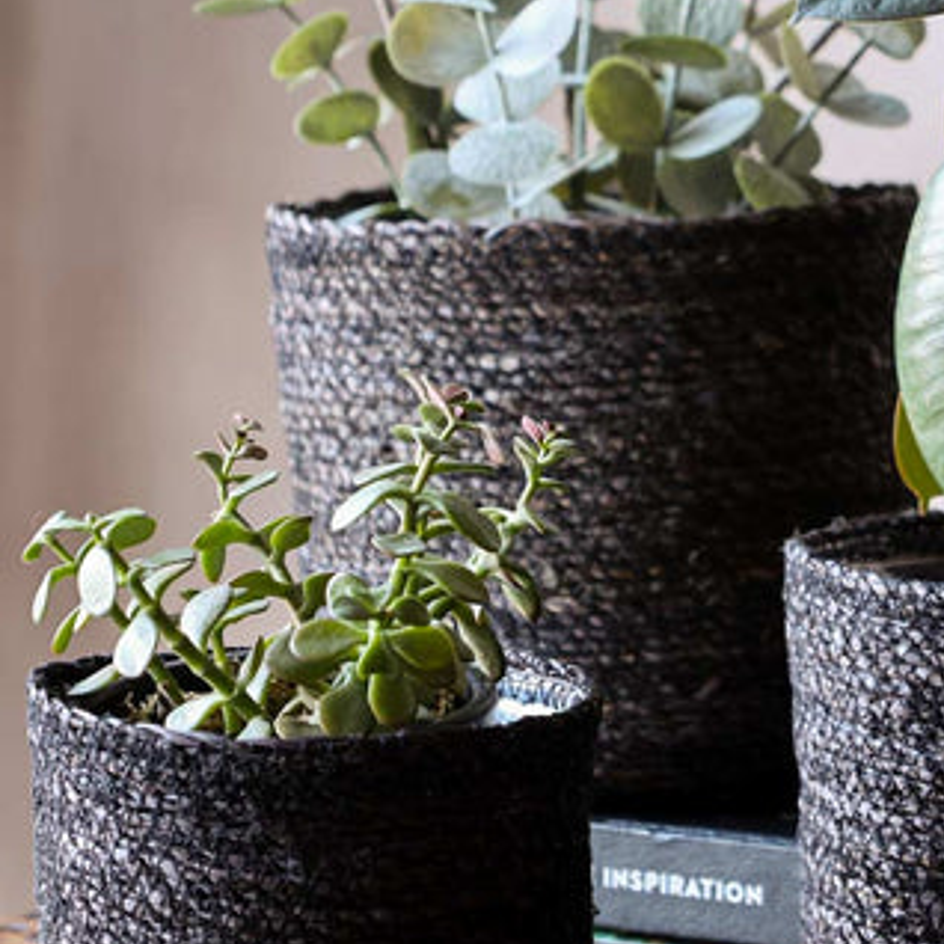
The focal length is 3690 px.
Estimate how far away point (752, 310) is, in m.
1.28
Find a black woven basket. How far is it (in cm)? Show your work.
Pixel: (654, 420)
Edge pixels: (328, 206), (779, 562)
Size in pixels = √((779 − 328)² + (562 − 206)²) = 575 px
True size ≈ 20.1 cm
Distance from the camera = focal length × true size / size in pixels = 3690 × 20.1 / 575 = 129.0 cm
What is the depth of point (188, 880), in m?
1.03
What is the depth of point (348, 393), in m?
1.30
